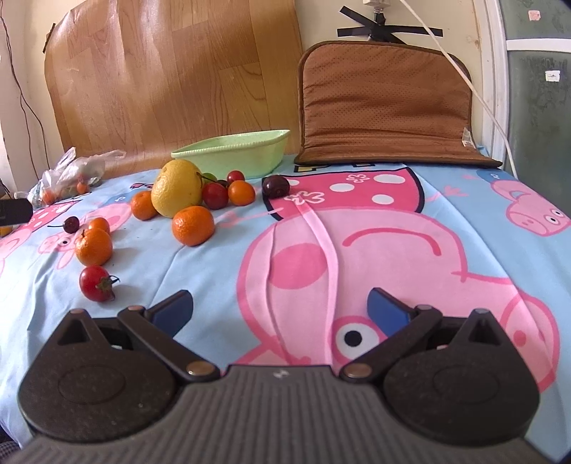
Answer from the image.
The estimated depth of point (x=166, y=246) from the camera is 23.7 cm.
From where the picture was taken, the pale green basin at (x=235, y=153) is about 35.2 cm away.
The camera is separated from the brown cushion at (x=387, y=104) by 46.0 cm.
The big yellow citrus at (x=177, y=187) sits 26.2 cm from the camera.
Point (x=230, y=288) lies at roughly 17.8 cm from the camera.
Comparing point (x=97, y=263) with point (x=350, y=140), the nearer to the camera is point (x=97, y=263).
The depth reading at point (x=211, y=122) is 55.5 cm.
